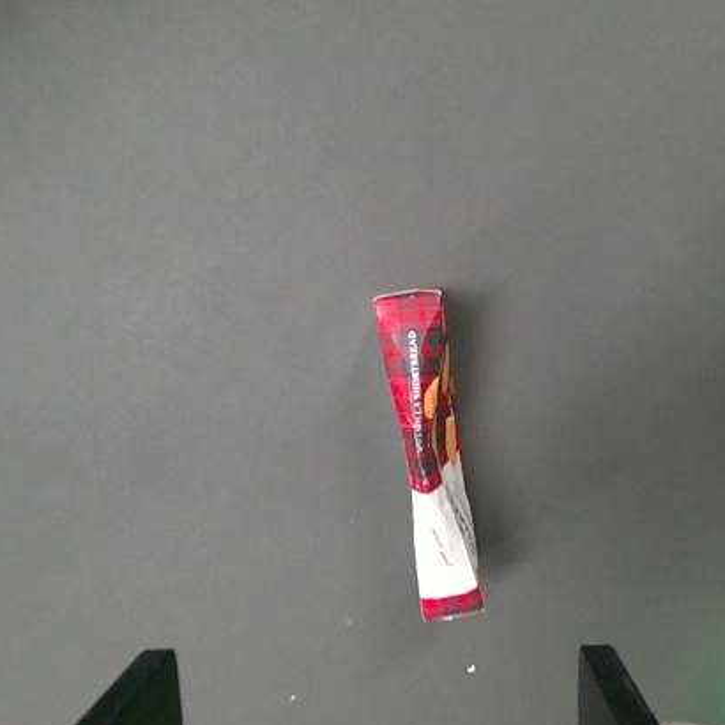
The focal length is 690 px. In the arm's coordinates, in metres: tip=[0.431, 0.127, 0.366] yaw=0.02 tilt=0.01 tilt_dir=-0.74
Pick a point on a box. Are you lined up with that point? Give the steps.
Box: at (432, 451)
Spot straight below the gripper: (398, 444)
Gap right in the image ≈ 0.021 m
Gap up in the image ≈ -0.004 m
Image right, in the arm's axes = (cos(yaw), sin(yaw)) = (cos(0.02), sin(0.02)) = (1.000, 0.020)
Image up, in the arm's axes = (-sin(yaw), cos(yaw)) = (-0.020, 1.000)
Move = gap right × image right + gap up × image up = 0.021 × (1.000, 0.020) + (-0.004) × (-0.020, 1.000) = (0.021, -0.004) m
Target = tip + move = (0.431, 0.127) + (0.021, -0.004) = (0.452, 0.123) m
Distance to move = √(0.021² + (-0.004)²) = 0.021 m
Lined up (within 0.02 m)? 0.021 ≥ 0.02, so no
